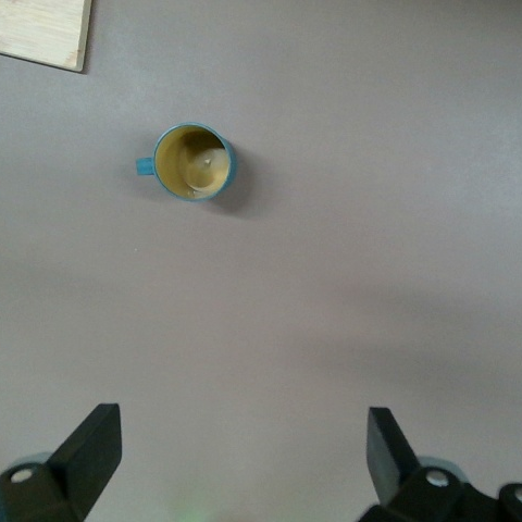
if the hand moves 30 centimetres straight ahead, does it still fall short of the cup
Answer yes or no.
Answer:
Yes
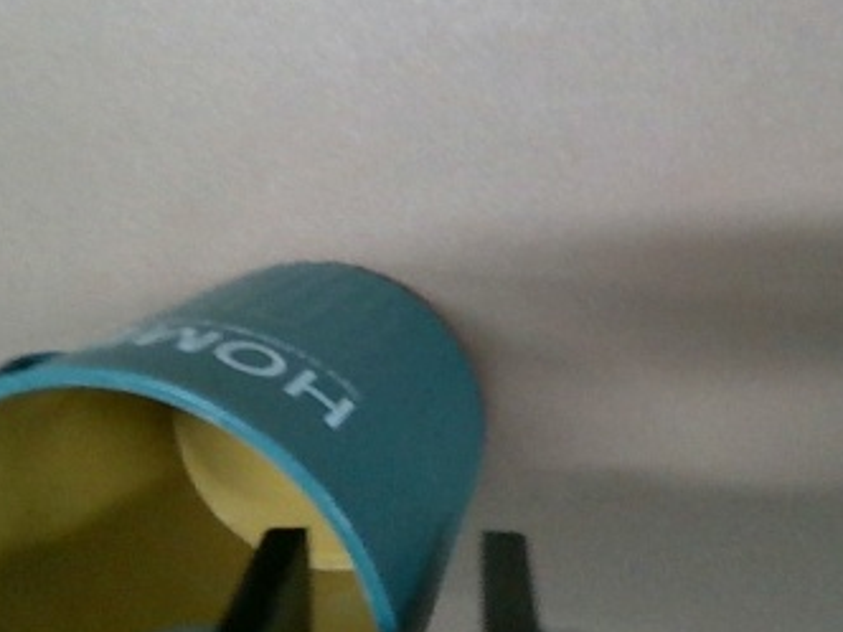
if the hand moves 2 centimetres straight ahead, does it still fall short of the cup
Answer yes or no.
Answer:
Yes
